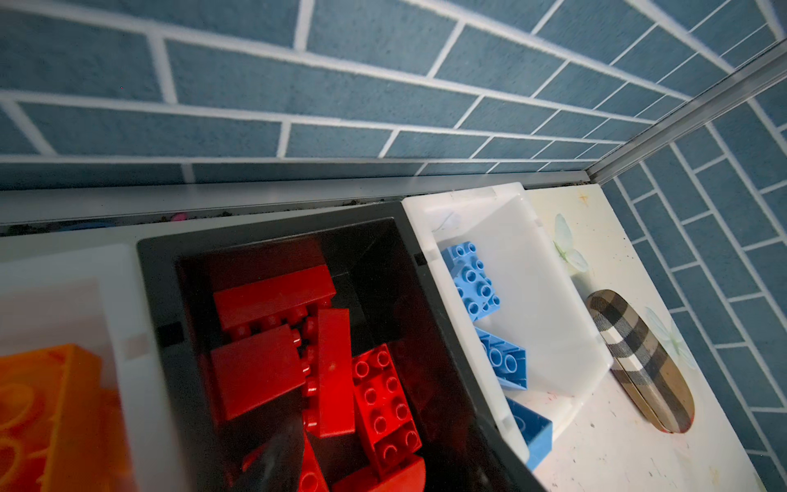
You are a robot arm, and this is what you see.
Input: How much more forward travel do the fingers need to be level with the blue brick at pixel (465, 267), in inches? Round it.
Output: 5 in
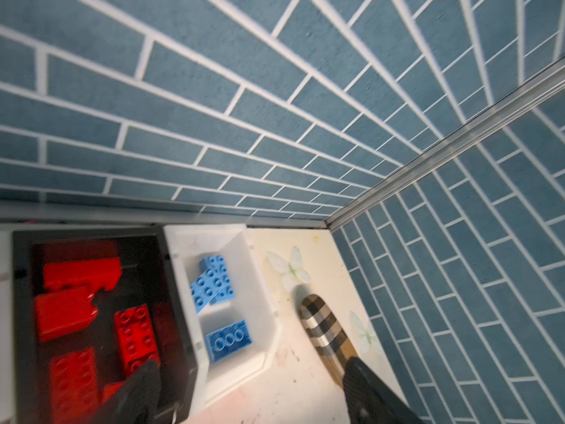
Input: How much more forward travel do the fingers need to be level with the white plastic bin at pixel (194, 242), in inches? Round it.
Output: 8 in
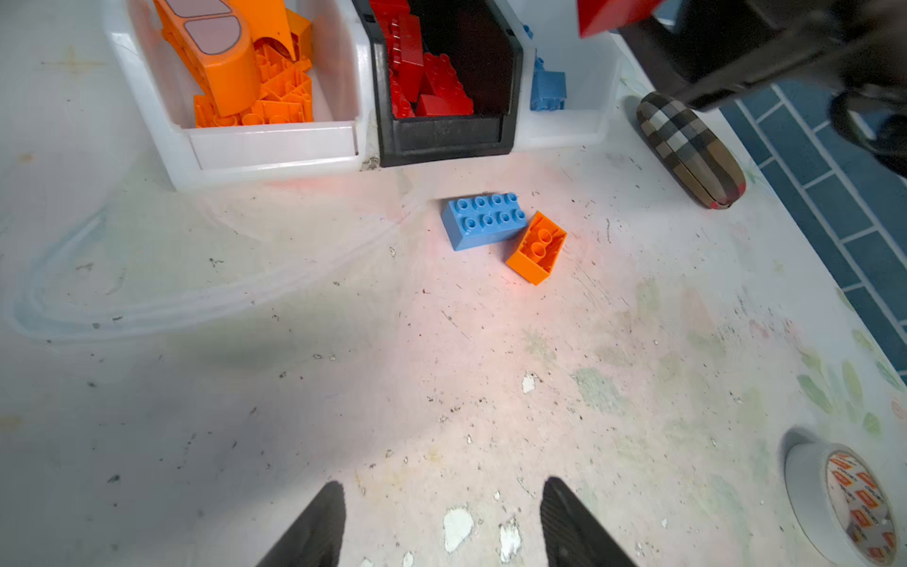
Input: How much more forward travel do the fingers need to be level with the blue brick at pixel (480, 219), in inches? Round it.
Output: 7 in
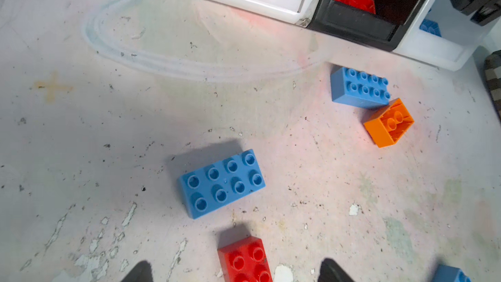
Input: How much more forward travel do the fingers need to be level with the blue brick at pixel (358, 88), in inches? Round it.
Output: 7 in
